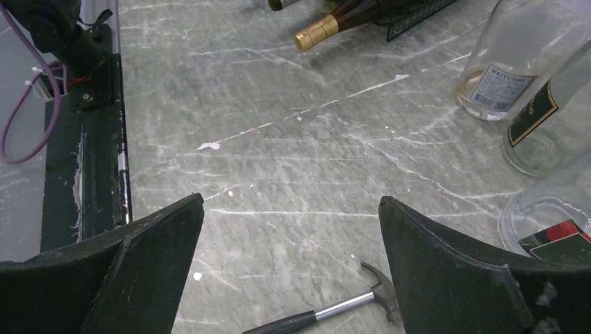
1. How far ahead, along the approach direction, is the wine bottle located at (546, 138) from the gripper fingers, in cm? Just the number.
13.7
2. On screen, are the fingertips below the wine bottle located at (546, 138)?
yes
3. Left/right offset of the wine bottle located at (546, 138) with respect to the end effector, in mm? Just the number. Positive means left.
-256
